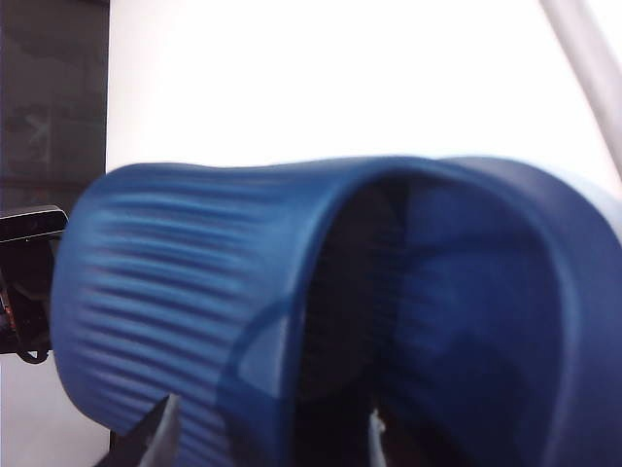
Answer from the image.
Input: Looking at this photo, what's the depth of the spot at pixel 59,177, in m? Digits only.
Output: 2.67
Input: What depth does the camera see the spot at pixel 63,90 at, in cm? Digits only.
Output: 264
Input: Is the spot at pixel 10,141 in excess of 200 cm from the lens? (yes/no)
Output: yes
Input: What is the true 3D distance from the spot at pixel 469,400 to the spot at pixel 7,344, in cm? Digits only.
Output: 48
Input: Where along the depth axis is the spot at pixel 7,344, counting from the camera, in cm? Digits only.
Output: 43
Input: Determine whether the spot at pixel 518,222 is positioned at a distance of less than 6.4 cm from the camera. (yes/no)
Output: no
